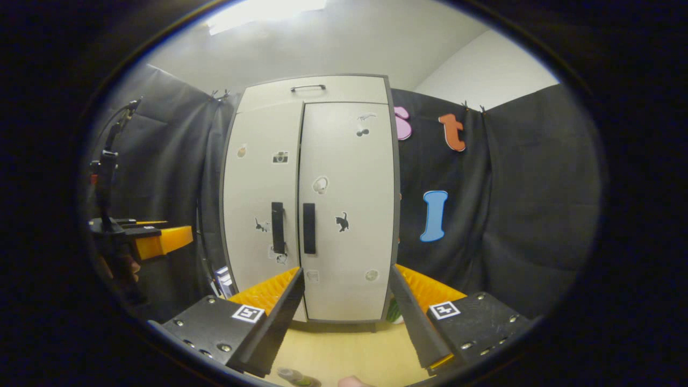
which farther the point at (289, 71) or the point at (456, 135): point at (289, 71)
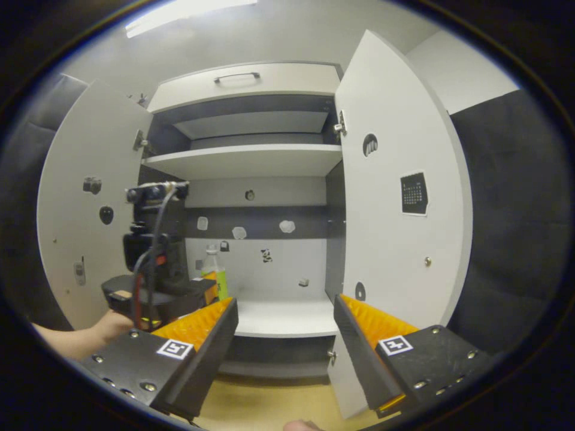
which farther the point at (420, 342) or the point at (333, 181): point at (333, 181)
